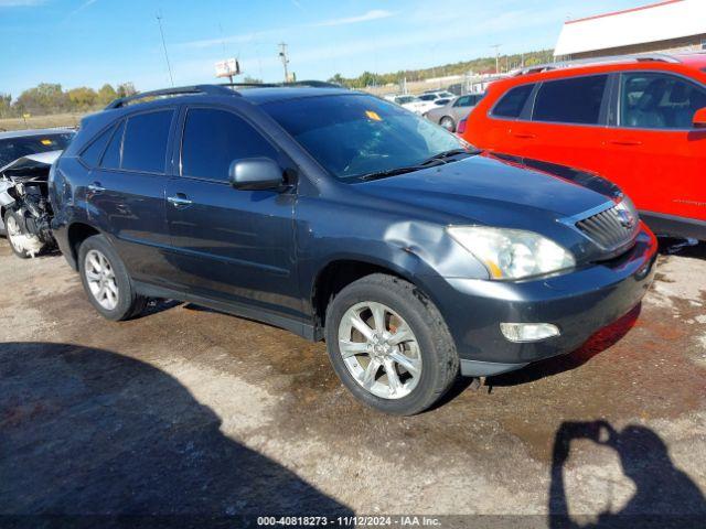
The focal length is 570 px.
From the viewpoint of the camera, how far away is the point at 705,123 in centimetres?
449

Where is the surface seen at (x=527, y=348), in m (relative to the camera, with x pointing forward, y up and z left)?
(2.65, -0.39, -0.81)

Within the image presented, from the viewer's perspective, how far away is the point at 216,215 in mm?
3580

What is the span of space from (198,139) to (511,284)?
233 cm

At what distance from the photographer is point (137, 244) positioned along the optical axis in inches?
168

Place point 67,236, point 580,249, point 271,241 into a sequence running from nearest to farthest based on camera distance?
point 580,249 < point 271,241 < point 67,236

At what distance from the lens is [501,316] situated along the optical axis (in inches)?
102

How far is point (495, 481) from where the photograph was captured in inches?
99.2

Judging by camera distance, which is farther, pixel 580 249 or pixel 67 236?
pixel 67 236

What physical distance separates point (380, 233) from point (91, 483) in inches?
73.2

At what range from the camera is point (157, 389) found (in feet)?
12.0

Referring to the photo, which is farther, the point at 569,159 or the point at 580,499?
the point at 569,159

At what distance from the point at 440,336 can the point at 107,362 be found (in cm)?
261

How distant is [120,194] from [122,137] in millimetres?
492

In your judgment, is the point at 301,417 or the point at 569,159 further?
the point at 569,159

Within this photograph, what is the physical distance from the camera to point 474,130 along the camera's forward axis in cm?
647

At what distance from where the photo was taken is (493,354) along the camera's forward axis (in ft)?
8.87

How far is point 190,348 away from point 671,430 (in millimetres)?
3125

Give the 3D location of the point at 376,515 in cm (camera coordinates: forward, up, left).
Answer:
(240, -105, -10)

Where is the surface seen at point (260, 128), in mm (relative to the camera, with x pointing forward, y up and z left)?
(3459, 826, 558)

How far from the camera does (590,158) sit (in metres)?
5.31

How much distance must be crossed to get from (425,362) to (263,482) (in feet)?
3.15

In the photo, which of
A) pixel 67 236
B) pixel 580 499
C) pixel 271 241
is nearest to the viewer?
pixel 580 499
